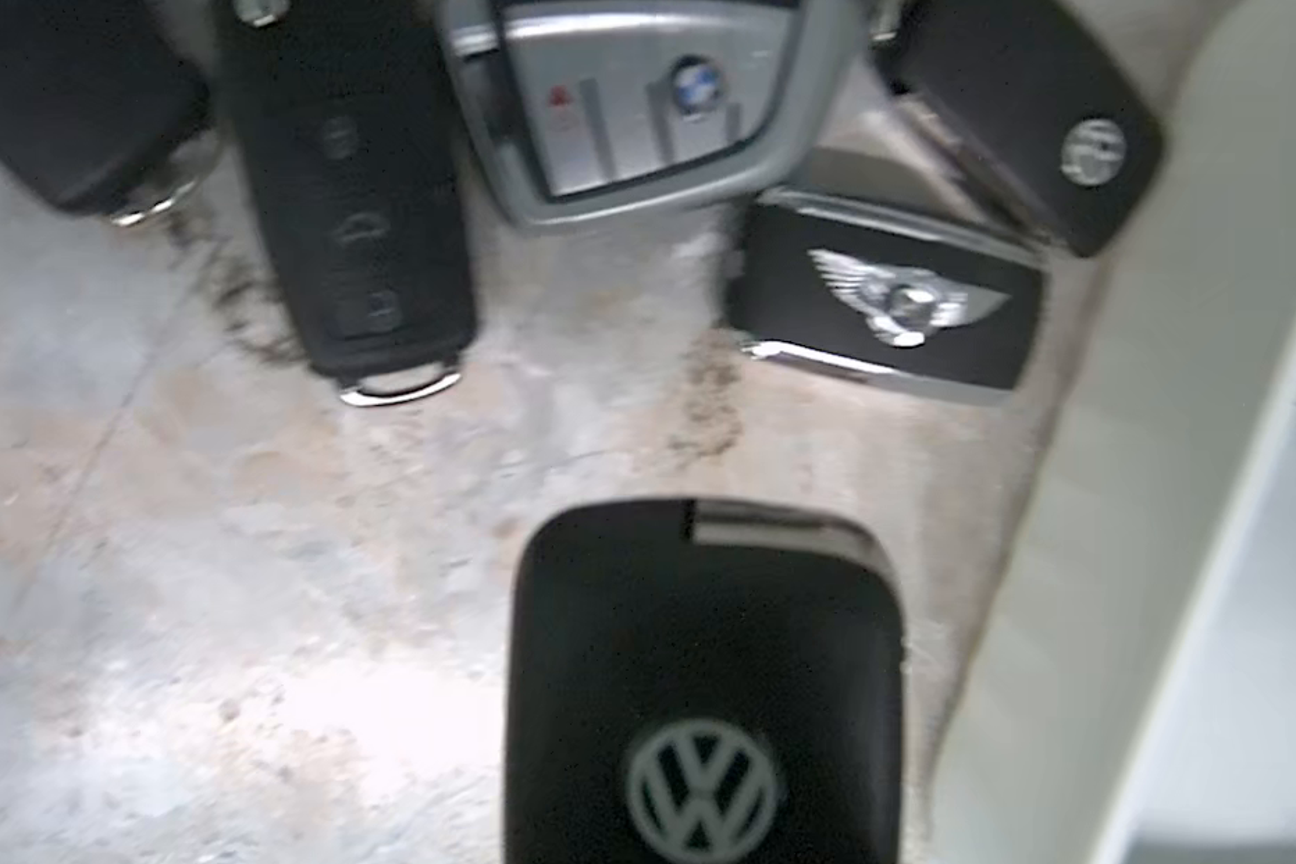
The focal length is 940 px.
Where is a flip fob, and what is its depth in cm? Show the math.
Pixel: (334, 91)
Endpoints: (255, 210), (450, 145)
Size in pixels = √((450 − 255)² + (210 − 145)²) = 206 px
Real size ≈ 3.3 cm
Distance from the camera = focal length × real size ÷ size in pixels = 940 × 3.3 ÷ 206 = 15.1 cm
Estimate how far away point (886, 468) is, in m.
0.210
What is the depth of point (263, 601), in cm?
17.9
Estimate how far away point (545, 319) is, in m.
0.183
